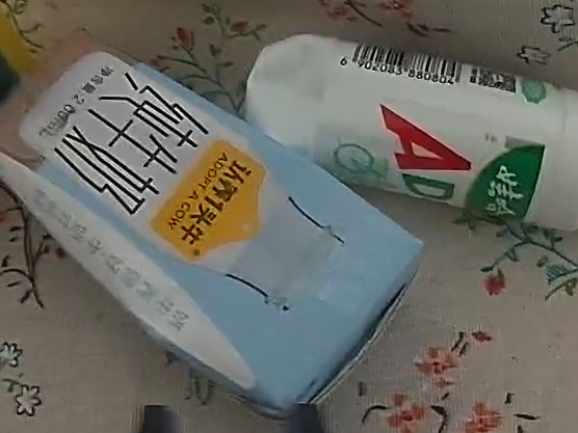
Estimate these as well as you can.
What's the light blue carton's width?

5.0 cm.

